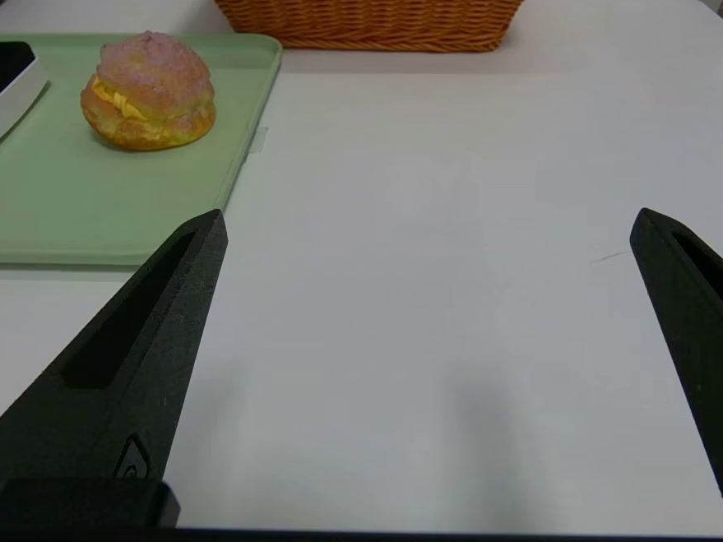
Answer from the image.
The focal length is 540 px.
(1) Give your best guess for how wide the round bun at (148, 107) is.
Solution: about 3.1 inches
